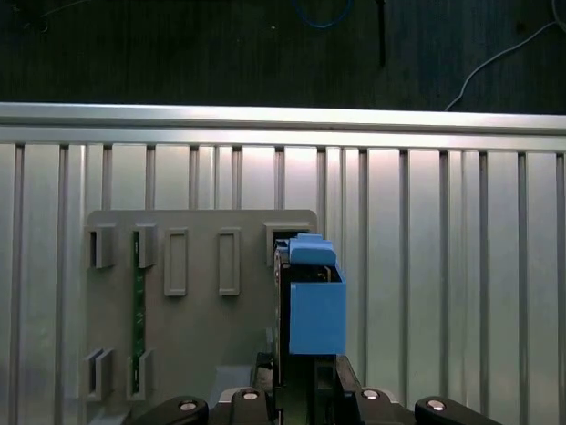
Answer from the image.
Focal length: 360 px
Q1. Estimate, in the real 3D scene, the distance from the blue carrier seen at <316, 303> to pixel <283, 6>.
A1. 126.4 centimeters

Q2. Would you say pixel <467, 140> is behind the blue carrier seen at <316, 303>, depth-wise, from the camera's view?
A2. Yes

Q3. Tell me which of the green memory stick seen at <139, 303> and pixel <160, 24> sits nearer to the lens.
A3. The green memory stick seen at <139, 303> sits closer.

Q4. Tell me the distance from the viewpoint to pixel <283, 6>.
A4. Somewhere near 117.4 centimeters.

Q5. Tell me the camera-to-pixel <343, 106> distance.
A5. Roughly 118.0 centimeters from the viewpoint.

